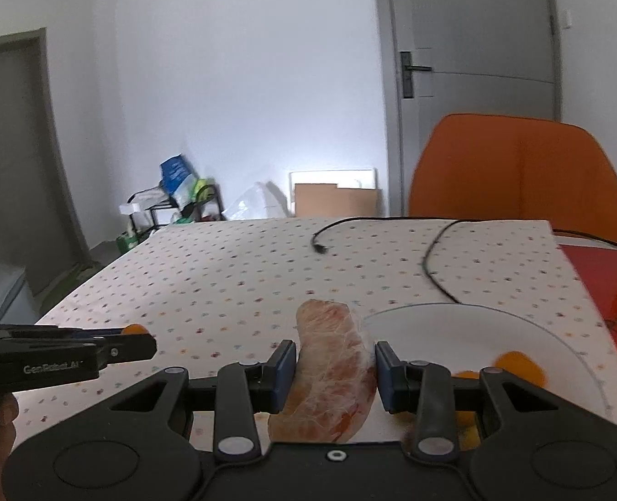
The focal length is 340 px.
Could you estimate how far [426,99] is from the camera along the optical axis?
1.456 meters

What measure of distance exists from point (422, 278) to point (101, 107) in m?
2.588

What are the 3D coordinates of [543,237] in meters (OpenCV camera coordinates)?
(0.339, -0.022, 0.409)

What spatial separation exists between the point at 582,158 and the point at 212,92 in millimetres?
1831

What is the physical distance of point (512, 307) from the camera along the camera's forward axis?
295 millimetres

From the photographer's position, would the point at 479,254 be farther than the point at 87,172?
No

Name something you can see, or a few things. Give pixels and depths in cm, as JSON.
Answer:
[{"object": "plate", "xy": [441, 330], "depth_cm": 24.9}, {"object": "wrapped pomelo wedge", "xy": [329, 376], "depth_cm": 12.1}]

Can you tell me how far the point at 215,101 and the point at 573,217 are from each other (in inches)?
72.17

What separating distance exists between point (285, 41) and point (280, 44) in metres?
0.034

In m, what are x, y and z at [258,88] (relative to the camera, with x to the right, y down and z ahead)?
(-0.282, -0.879, 1.690)

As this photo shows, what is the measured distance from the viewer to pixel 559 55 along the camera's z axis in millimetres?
1096

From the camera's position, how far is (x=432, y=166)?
62.5cm

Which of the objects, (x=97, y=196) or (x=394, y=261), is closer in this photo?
(x=394, y=261)

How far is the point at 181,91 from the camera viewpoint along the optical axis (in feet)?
5.973

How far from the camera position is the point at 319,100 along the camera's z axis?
64.16 inches

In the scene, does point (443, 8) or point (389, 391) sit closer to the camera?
point (389, 391)

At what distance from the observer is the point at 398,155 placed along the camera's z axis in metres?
1.622

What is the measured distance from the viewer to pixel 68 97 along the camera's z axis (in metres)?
2.039
